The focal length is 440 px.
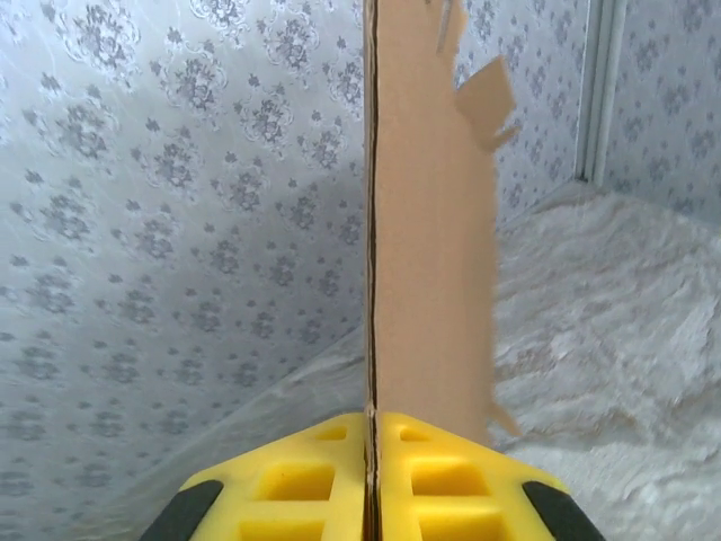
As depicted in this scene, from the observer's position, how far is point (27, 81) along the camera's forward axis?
0.375 meters

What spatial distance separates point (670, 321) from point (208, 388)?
2.144 feet

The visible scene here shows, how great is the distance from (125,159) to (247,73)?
0.507ft

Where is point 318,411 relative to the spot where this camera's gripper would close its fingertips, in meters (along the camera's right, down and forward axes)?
(-0.069, 0.164, 0.533)

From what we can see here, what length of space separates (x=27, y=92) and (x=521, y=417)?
618 millimetres

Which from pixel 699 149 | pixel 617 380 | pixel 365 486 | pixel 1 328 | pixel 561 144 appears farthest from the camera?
pixel 561 144

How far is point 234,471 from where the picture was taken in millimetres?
66

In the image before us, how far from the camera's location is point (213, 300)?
571 millimetres

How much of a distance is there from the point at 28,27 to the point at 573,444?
2.222 feet

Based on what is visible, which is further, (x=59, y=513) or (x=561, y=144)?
(x=561, y=144)

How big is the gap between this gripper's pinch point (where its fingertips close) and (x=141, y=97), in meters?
0.448

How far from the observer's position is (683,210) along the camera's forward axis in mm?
803

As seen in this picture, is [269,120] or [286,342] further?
[286,342]

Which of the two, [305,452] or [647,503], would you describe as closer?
[305,452]

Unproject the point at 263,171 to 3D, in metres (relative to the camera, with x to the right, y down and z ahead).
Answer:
(-0.124, -0.119, 0.531)

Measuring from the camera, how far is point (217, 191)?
51.0 cm

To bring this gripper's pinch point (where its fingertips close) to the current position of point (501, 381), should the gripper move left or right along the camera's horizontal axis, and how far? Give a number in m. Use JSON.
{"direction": "right", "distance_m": 0.183}

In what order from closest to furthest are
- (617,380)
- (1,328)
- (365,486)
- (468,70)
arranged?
(365,486) → (1,328) → (617,380) → (468,70)

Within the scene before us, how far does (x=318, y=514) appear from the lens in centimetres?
5.7

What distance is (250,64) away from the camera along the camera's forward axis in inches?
18.46

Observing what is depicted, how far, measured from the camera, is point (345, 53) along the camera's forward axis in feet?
1.716

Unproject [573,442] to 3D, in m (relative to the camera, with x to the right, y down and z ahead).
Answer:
(0.245, 0.202, 0.517)

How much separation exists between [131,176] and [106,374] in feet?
0.815

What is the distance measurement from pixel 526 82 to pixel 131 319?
26.88 inches

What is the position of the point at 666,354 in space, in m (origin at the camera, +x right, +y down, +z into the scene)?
(0.392, 0.109, 0.571)

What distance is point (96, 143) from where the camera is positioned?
42.2cm

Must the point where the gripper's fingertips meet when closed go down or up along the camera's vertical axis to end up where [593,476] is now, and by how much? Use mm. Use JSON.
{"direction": "down", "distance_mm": 192}
